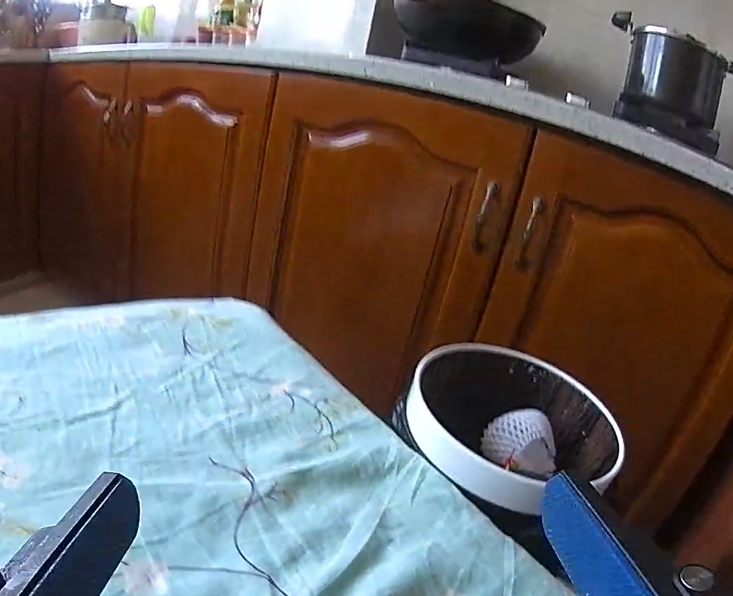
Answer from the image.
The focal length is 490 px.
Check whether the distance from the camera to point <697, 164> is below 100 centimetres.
Yep.
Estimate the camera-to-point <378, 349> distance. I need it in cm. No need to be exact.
I'd say 86 centimetres.
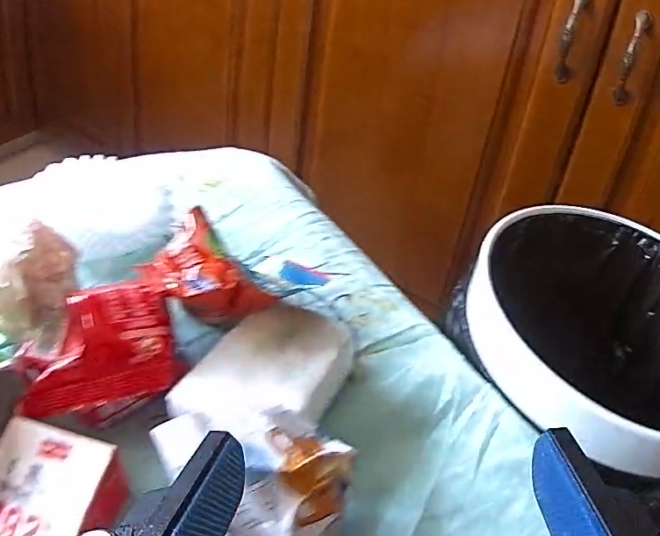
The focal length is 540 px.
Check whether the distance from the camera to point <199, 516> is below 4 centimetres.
Nope.
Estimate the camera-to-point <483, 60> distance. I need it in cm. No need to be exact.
I'd say 59 centimetres.
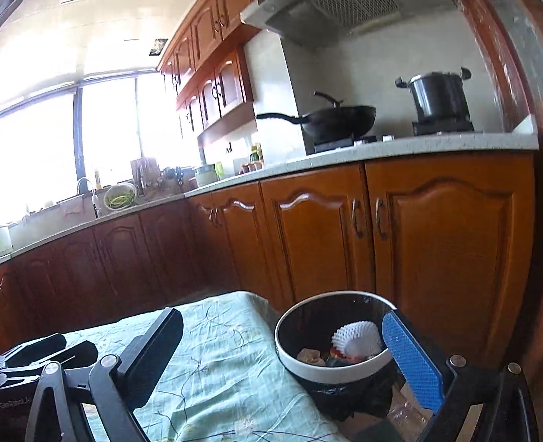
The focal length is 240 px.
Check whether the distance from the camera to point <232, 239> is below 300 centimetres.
Yep.
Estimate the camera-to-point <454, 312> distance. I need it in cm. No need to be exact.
I'd say 46 centimetres.
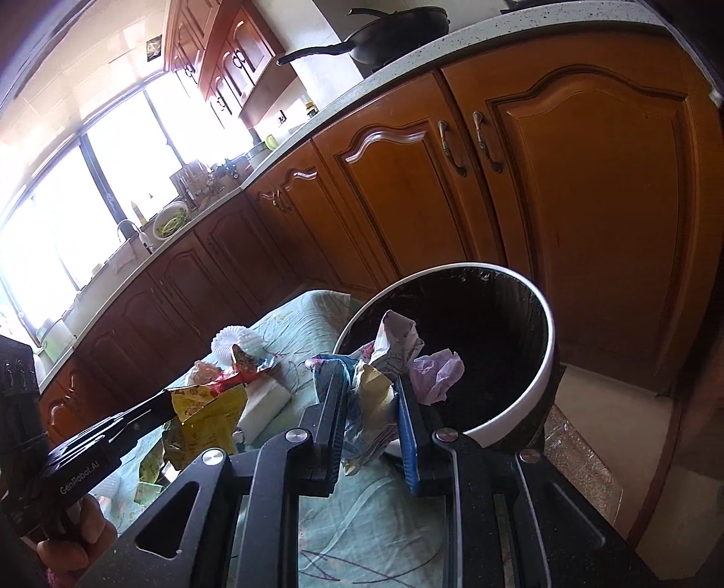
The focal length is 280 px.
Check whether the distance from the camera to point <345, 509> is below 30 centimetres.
Yep.
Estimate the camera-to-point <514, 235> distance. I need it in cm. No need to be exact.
I'd say 46 centimetres.
